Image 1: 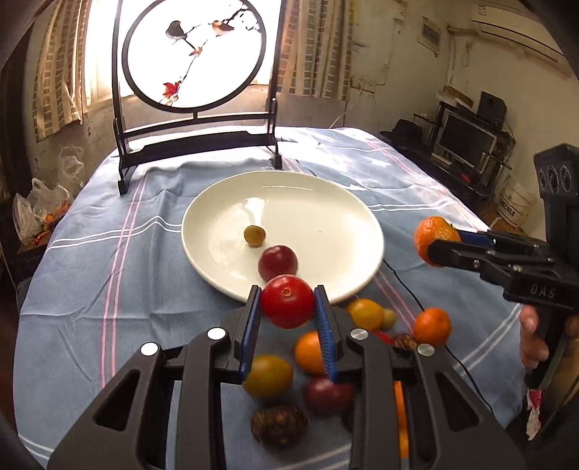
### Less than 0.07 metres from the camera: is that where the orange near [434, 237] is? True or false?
False

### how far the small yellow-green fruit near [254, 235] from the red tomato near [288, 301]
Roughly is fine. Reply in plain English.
They're about 0.17 metres apart.

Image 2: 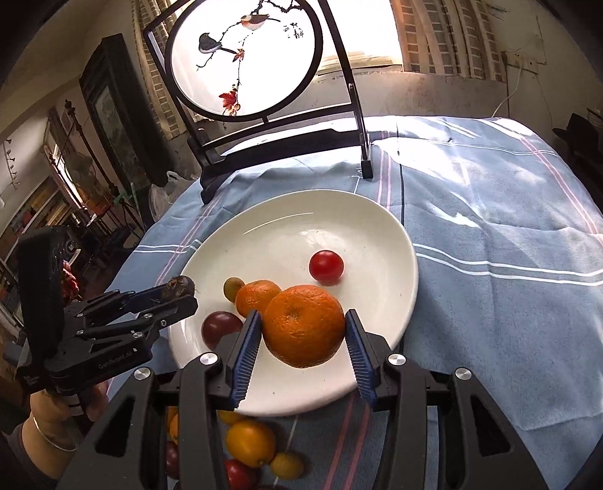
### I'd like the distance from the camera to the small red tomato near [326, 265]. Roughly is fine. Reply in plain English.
The depth is 0.21 metres.

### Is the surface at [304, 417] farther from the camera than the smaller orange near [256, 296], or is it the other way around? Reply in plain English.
I think the smaller orange near [256, 296].

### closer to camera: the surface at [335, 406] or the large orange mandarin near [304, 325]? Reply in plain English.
It's the large orange mandarin near [304, 325].

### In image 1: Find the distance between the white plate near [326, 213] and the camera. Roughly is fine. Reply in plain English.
0.34 metres from the camera.

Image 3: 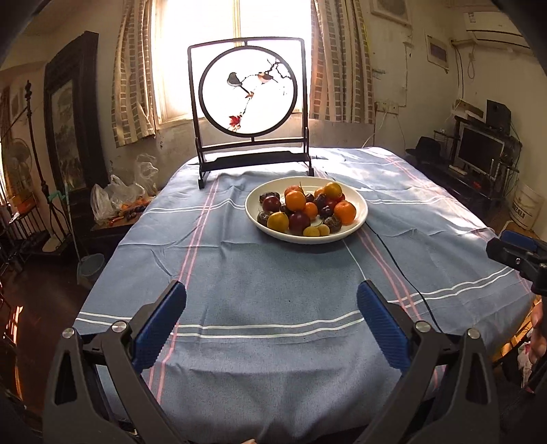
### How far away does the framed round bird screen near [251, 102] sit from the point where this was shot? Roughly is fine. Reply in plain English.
That's 0.56 metres.

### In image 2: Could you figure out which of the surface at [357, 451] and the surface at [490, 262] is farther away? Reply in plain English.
The surface at [490, 262].

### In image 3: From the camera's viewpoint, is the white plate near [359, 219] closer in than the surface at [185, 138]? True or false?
True

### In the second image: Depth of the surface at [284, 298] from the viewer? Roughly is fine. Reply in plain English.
The surface at [284, 298] sits about 0.12 metres away.

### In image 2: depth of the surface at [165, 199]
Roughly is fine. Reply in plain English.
About 1.10 metres from the camera.

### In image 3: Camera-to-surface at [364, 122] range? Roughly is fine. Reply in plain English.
Approximately 1.09 metres.

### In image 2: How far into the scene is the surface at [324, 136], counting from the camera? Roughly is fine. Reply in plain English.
Roughly 0.38 metres.

